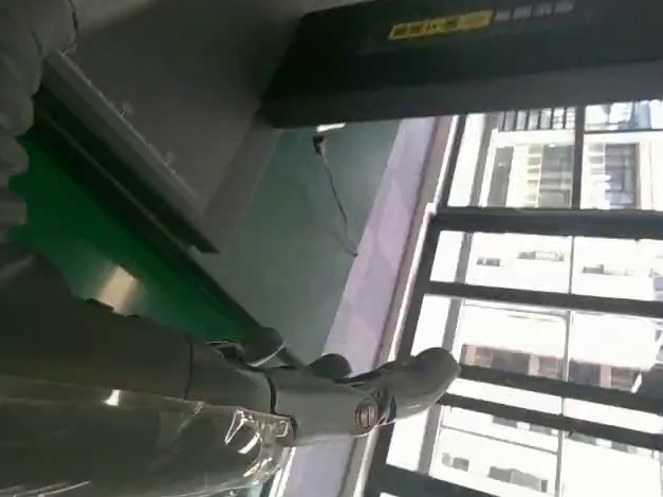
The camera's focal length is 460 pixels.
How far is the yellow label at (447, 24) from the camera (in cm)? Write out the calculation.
Actual size ≈ 9.4 cm
Opposite edges: (390, 34), (491, 18)
Apparent size = √((491 - 390)² + (34 - 18)²) = 102 px
Distance = focal length × actual size / apparent size = 460 × 9.4 / 102 = 42.4 cm
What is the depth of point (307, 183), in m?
0.58
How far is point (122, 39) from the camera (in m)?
0.30
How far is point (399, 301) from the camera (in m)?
2.86
